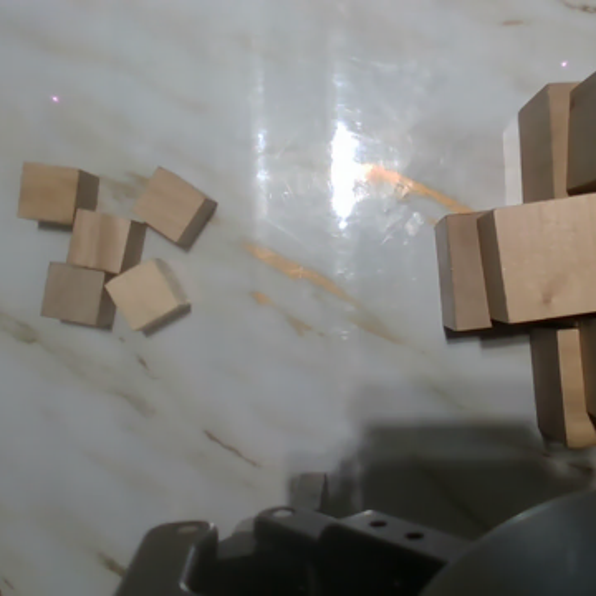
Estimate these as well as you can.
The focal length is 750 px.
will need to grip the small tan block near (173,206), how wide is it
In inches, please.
The estimated width of the small tan block near (173,206) is 1.4 inches.
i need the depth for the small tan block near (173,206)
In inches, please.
The distance from the camera to the small tan block near (173,206) is 15.7 inches.
